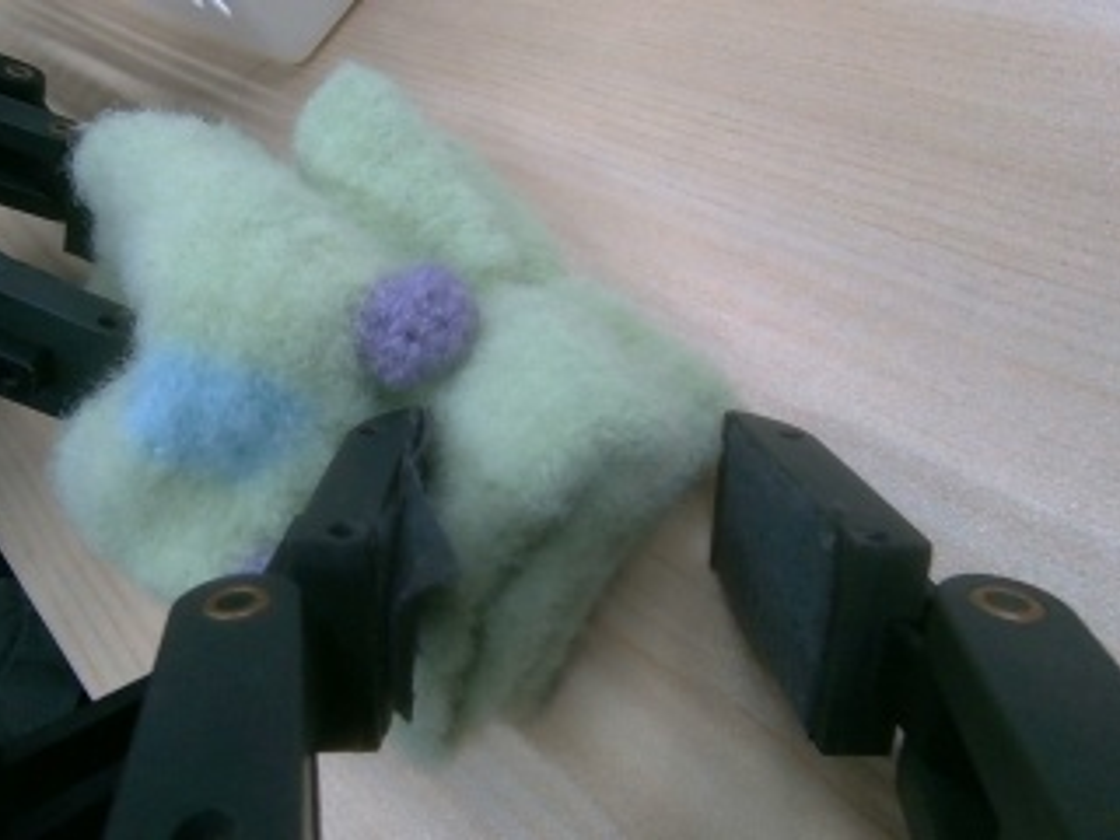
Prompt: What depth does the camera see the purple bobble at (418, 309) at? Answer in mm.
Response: 95 mm

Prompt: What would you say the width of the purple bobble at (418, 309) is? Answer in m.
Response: 0.016 m

